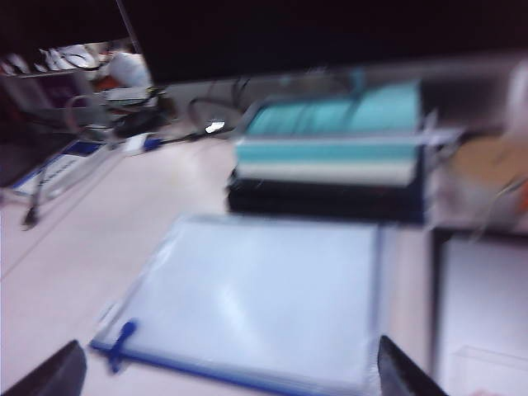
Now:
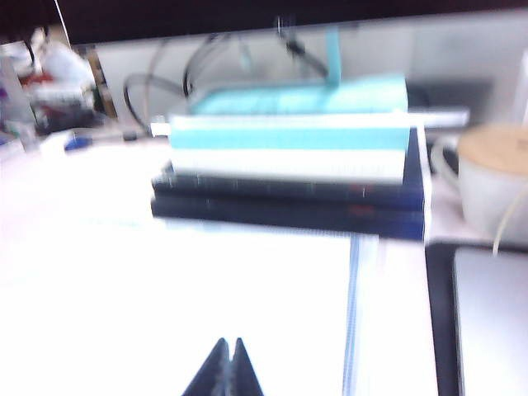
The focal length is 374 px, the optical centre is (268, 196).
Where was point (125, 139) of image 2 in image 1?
[189, 139]
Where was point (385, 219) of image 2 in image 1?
[397, 212]
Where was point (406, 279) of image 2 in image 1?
[410, 256]
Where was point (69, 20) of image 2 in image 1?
[151, 66]
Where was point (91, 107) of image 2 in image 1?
[156, 110]
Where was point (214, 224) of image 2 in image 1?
[272, 217]
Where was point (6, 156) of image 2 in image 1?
[98, 158]
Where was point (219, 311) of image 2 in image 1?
[285, 281]
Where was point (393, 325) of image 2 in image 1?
[399, 289]
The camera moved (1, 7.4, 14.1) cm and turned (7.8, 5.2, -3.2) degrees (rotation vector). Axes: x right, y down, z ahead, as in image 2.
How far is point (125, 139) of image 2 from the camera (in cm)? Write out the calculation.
In image 1: (189, 139)
Lens distortion: small
With the camera's turn undone = (189, 139) rotated by (-7.8, -5.2, 3.2) degrees = (156, 184)
Parallax in y = 184 − 139 = 45 px
Pixels from centre = 184 − 196 = -12 px
Depth = (focal length × move down − pixels from centre × move ahead) / parallax = (374 × 7.4 − (-12) × 14.1) / 45 = (2767.6 − (-169.2)) / 45 = 2936.8 / 45 = 65.3 cm
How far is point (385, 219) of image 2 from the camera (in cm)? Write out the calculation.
In image 1: (397, 212)
Lens distortion: small
With the camera's turn undone = (397, 212) rotated by (-7.8, -5.2, 3.2) degrees = (359, 269)
Parallax in y = 269 − 219 = 50 px
Pixels from centre = 269 − 196 = 73 px
Depth = (focal length × move down − pixels from centre × move ahead) / parallax = (374 × 7.4 − 73 × 14.1) / 50 = (2767.6 − 1029.3) / 50 = 1738.3 / 50 = 34.8 cm
